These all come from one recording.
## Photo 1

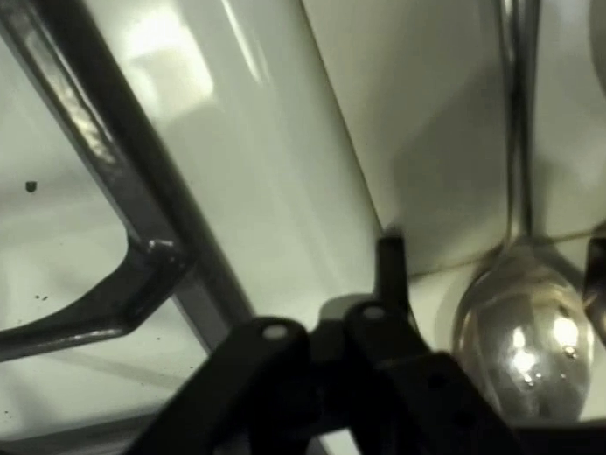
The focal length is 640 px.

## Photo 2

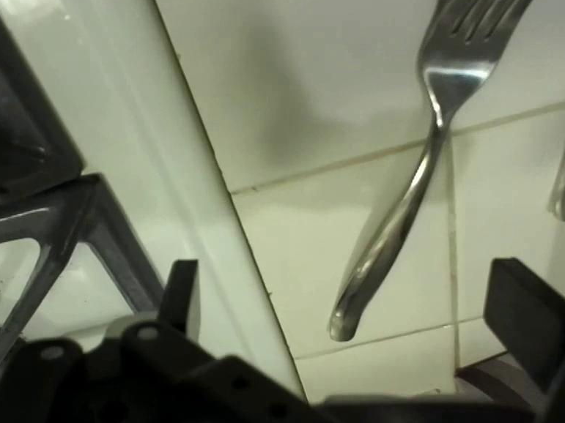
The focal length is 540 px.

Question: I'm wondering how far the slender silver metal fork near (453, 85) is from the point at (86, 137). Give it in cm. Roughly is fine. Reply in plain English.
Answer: Straight-line distance, the point at (86, 137) to the slender silver metal fork near (453, 85): 12cm.

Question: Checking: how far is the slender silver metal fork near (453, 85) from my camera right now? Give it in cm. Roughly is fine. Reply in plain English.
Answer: In this image, the depth of the slender silver metal fork near (453, 85) is roughly 18cm.

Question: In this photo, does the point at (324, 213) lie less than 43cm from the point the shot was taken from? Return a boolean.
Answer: True

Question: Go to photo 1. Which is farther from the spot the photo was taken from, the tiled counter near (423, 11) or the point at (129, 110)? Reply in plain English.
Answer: Ranking the tiled counter near (423, 11) and the point at (129, 110) by depth, the farther comes out as the point at (129, 110).

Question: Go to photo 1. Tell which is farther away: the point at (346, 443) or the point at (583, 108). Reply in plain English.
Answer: Seen from the camera, of the point at (346, 443) and the point at (583, 108) the further one is the point at (346, 443).

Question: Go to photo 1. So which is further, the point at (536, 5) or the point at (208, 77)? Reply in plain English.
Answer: Between the point at (536, 5) and the point at (208, 77), the one lying at greater depth is the point at (208, 77).

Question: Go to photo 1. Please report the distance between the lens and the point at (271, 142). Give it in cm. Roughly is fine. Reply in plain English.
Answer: The camera depth at the point at (271, 142) is 15cm.

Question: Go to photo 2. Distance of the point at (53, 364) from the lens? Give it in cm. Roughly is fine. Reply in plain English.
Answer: The depth of the point at (53, 364) is 10cm.

